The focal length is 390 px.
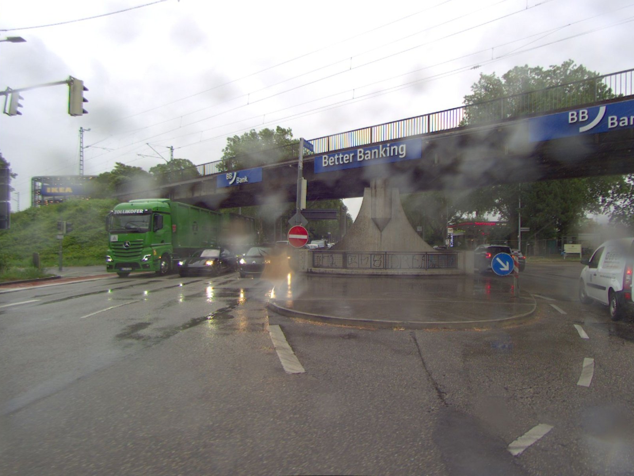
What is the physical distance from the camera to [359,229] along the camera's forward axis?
20698 millimetres

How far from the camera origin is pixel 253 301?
34.6 feet

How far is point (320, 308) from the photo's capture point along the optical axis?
1075 cm

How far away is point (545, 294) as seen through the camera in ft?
32.6

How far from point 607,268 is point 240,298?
8.84 m

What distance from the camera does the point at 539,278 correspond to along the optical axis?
1001cm

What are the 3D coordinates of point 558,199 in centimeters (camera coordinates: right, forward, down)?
(2353, 3732, -360)

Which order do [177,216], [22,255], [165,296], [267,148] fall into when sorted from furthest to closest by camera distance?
1. [22,255]
2. [177,216]
3. [165,296]
4. [267,148]

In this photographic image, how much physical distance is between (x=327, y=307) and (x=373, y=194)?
10.9 metres

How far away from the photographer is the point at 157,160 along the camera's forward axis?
79752mm

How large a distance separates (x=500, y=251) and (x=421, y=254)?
6.37 meters

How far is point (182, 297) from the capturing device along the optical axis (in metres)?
11.0

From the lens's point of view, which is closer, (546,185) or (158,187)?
(158,187)

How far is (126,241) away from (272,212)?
11691 millimetres

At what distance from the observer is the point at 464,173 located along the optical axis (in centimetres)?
2164

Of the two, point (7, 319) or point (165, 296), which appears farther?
point (165, 296)

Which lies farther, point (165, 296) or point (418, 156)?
point (418, 156)

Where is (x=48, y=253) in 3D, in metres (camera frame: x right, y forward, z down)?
(-20.31, 30.14, 1.14)

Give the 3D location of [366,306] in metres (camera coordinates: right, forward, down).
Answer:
(1.36, 10.69, 1.81)

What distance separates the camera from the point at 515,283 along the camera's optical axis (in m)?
10.4

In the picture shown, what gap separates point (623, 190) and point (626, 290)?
54721 millimetres

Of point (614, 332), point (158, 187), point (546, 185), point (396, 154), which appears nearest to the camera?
point (614, 332)

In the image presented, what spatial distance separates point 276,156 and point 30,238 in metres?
32.9
